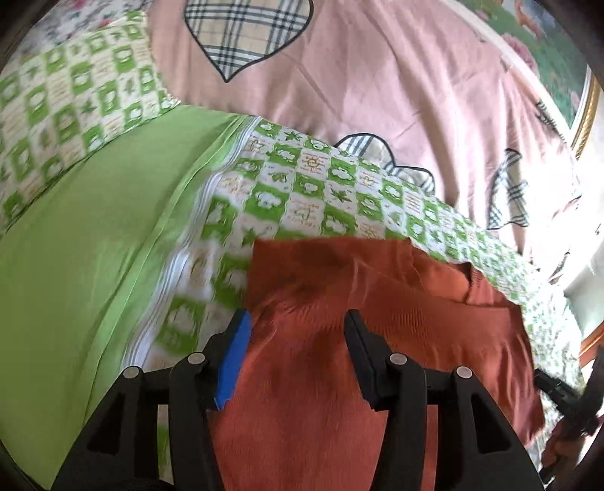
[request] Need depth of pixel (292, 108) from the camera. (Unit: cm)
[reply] Around 29.9 centimetres.
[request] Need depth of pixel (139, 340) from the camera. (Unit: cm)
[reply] Around 12.9 centimetres.
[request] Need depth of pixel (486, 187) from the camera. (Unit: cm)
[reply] Around 33.1 centimetres.
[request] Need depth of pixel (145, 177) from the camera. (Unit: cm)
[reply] Around 20.8 centimetres.
